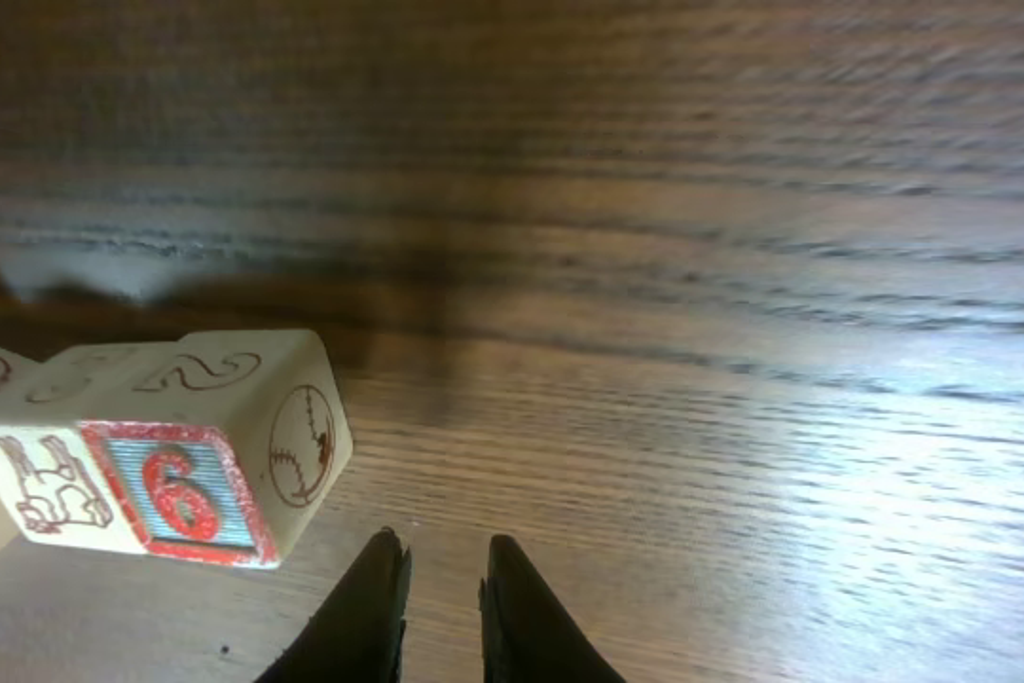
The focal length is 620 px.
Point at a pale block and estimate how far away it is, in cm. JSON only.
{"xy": [21, 435], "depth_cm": 10.3}
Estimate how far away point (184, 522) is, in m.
0.101
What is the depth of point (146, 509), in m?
0.102
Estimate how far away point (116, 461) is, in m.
0.099
